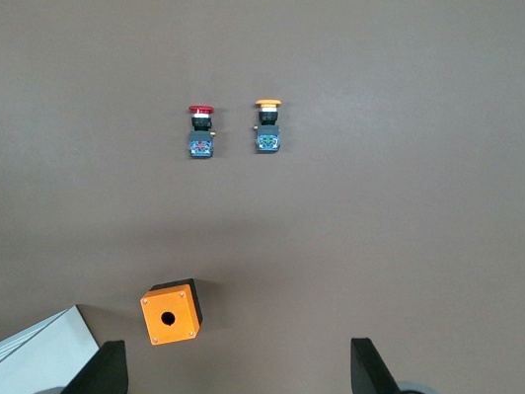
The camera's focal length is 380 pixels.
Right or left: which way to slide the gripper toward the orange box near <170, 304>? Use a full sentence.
From the hand's current position, the orange box near <170, 304> is to the left.

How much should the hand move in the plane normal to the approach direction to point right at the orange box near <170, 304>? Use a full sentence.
In the tool frame, pointing the fingers straight at the orange box near <170, 304> calls for a shift of 5.0 in left and 5.4 in down.

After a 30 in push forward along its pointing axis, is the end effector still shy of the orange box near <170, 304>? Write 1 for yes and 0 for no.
0

